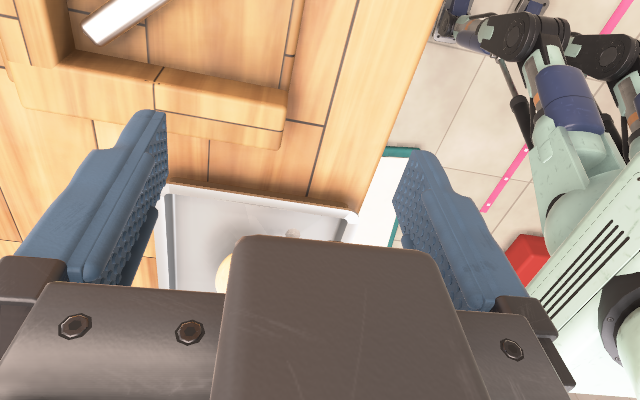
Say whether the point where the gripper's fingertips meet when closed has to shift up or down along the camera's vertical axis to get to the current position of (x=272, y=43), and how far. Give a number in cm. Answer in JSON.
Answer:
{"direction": "up", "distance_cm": 12.4}

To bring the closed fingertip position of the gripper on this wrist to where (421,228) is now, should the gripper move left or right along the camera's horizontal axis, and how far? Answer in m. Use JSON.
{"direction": "right", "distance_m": 0.049}

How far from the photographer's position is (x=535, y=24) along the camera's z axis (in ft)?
2.110

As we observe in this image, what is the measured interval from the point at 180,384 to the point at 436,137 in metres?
1.331

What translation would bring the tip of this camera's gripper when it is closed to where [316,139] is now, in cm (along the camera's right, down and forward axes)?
(0.8, -5.1, 26.9)

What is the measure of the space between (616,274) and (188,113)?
0.427 metres

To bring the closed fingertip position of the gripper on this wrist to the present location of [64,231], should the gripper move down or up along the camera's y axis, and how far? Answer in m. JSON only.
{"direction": "down", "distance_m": 0.023}

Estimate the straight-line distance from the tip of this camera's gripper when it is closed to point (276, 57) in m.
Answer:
0.229

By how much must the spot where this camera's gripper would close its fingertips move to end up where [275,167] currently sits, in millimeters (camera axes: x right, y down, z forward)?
(-40, -22, 294)

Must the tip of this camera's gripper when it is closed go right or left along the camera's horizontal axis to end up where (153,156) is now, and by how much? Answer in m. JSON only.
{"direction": "left", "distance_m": 0.040}

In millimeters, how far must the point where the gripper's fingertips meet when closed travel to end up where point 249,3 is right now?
227

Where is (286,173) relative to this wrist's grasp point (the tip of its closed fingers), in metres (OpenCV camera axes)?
(-0.028, -0.015, 0.300)

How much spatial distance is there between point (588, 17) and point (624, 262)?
99.7 cm

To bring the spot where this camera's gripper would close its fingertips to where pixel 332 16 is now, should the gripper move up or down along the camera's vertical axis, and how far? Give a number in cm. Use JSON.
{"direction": "up", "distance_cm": 14.7}

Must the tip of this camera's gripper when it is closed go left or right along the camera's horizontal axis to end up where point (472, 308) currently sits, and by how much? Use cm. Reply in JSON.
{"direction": "right", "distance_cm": 5.2}

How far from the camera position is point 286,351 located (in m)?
0.043

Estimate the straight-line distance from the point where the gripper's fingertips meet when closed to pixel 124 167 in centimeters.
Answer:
6.4

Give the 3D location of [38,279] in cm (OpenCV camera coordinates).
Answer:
(-5.5, 1.6, 7.6)

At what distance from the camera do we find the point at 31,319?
0.062 m

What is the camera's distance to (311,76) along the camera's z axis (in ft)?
1.241
